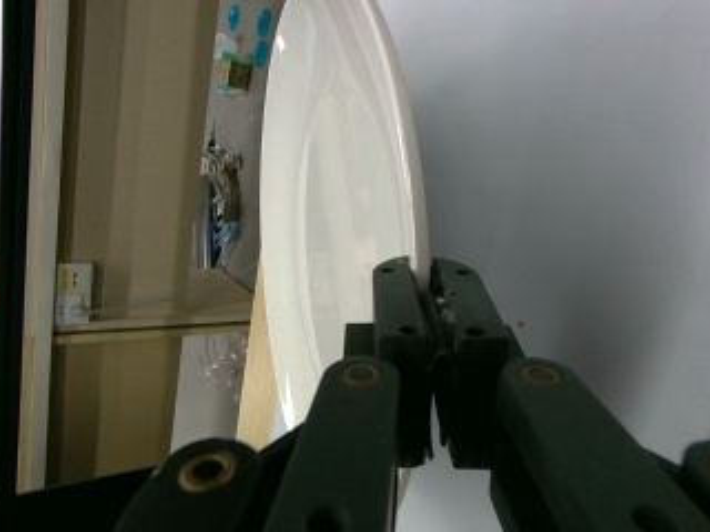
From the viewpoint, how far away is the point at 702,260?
0.12 m

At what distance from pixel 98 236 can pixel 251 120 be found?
0.79 meters

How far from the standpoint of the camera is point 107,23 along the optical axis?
1203 mm

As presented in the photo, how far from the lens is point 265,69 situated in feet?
5.88

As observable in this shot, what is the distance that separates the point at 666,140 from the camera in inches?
5.24

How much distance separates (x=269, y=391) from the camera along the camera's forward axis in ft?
1.24

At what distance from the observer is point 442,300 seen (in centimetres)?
9.9

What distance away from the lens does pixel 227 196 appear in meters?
2.01

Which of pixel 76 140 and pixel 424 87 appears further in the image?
pixel 76 140

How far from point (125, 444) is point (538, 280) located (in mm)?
1552

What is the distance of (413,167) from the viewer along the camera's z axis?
0.11m

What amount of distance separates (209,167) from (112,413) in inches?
46.18

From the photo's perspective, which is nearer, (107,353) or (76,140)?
(76,140)

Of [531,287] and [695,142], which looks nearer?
[695,142]

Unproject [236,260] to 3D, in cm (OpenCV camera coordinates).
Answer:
(-46.3, -2.2, 192.1)

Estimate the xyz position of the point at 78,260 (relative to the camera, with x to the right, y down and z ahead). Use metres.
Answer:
(-0.720, -0.014, 1.295)

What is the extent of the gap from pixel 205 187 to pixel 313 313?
2.11 m

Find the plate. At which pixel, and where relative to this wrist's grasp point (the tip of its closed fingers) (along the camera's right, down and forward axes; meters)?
[340, 209], offset (-0.022, -0.032, 0.097)
